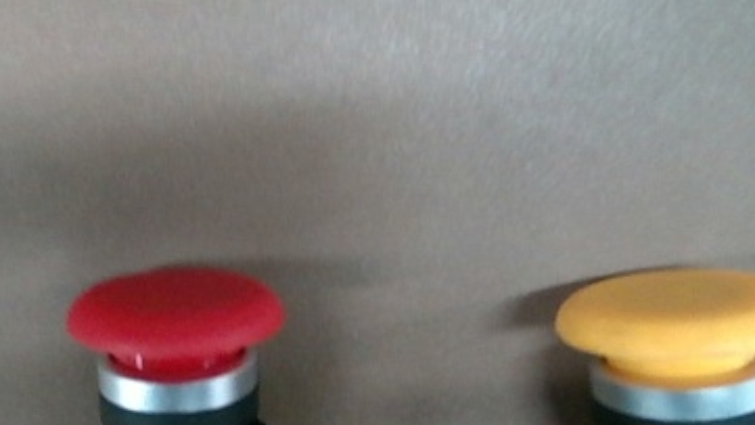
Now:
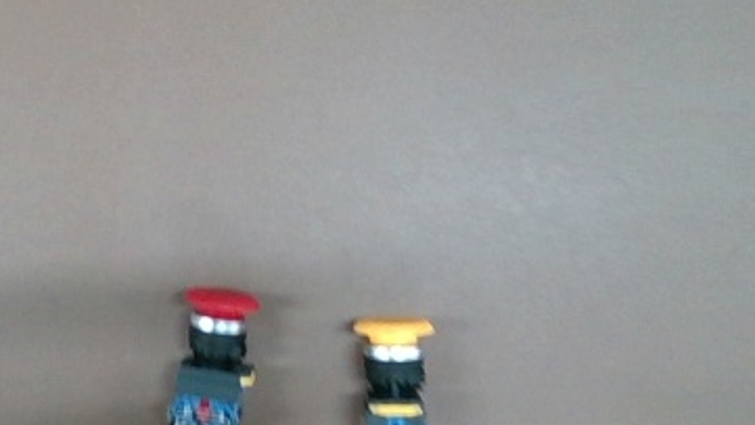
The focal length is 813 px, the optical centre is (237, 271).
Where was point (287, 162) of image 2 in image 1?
out of view
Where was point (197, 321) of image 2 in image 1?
[121, 391]
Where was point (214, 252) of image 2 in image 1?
[134, 177]
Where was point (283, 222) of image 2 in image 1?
[307, 65]
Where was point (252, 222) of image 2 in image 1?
[220, 80]
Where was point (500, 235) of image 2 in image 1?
out of view
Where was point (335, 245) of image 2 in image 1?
[461, 105]
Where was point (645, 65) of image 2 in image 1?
out of view
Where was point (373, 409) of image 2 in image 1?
out of view
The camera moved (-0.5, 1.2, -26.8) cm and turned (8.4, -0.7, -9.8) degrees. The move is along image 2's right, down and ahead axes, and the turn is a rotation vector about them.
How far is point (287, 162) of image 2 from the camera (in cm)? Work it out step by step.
Match in image 1: out of view, so can't triangulate
Estimated depth ≈ 42.1 cm
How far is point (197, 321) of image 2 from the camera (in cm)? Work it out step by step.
Match in image 1: (121, 391)
Lens distortion: small
Without the rotation = (121, 391) rotated by (-8.4, 0.7, 9.8) degrees = (98, 494)
Shift in y = 494 - 321 = 173 px
Pixels from centre = 494 - 271 = 223 px
Depth = (focal length × move down - pixels from centre × move ahead) / shift = (813 × 1.2 - 223 × (-26.8)) / 173 = (975.6 - (-5976.4)) / 173 = 6952 / 173 = 40.2 cm
